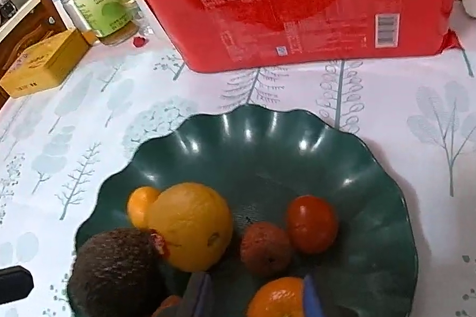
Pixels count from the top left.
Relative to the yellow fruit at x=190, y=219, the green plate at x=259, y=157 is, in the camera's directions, 39 mm to the right, 43 mm up and 63 mm forward.
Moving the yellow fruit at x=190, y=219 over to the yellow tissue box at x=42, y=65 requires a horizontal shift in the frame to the left.
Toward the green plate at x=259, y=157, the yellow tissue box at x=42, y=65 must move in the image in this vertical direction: down.
